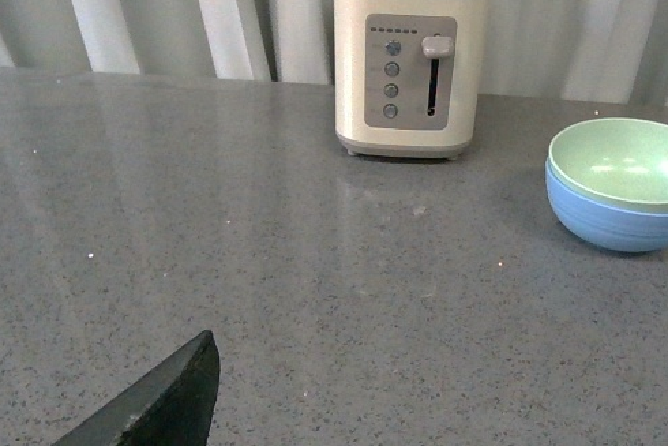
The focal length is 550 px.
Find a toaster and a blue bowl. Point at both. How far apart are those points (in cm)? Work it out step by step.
Toaster: at (409, 10), depth ≈ 48.8 cm
Blue bowl: at (622, 229), depth ≈ 41.2 cm
Offset across the image ≈ 25.4 cm
Depth offset = 48.8 - 41.2 = 7.6 cm
Straight-line distance = √(offset across the image² + depth offset²) = √(25.4² + 7.6²) = 26.5 cm
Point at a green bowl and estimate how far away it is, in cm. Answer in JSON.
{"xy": [633, 164], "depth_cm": 50.2}
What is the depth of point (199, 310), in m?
0.38
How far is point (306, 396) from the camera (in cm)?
31.8
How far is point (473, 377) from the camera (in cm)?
33.4
